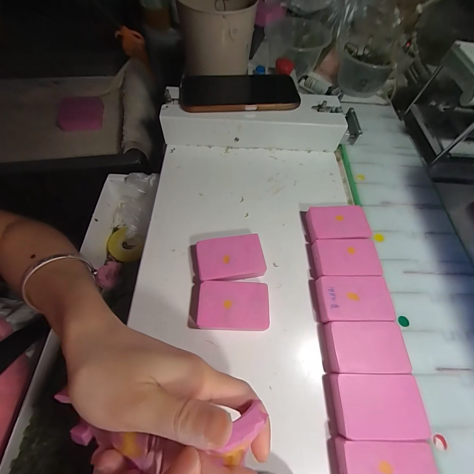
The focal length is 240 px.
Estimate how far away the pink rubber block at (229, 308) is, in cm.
23.7
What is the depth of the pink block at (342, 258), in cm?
26.7
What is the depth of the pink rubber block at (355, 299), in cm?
24.5
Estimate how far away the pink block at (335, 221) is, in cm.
29.0
